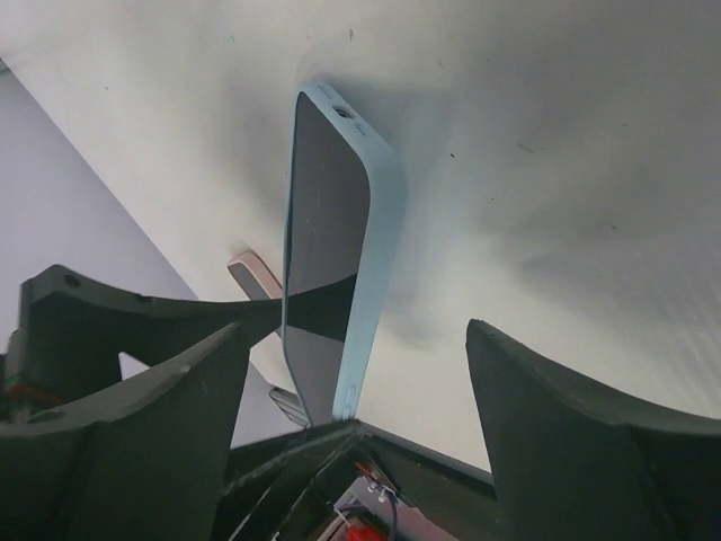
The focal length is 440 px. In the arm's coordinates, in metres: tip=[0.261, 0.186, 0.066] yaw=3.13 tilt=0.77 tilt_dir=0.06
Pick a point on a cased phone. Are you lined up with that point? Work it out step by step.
Cased phone: at (336, 255)
Going straight down, the gripper lands at: (378, 309)
Error right in the image ~ -0.024 m
Error up in the image ~ 0.007 m
Image right, in the arm's axes = (cos(yaw), sin(yaw)) = (cos(3.13), sin(3.13)) = (-1.000, 0.012)
Image up, in the arm's axes = (-sin(yaw), cos(yaw)) = (-0.012, -1.000)
Move = error right * image right + error up * image up = -0.024 * (-1.000, 0.012) + 0.007 * (-0.012, -1.000) = (0.024, -0.007) m
Target = tip + move = (0.261, 0.186) + (0.024, -0.007) = (0.285, 0.179) m
Distance to move = sqrt(0.024**2 + (-0.007)**2) = 0.025 m
Lined up (within 0.02 m)? 0.025 >= 0.02, so no
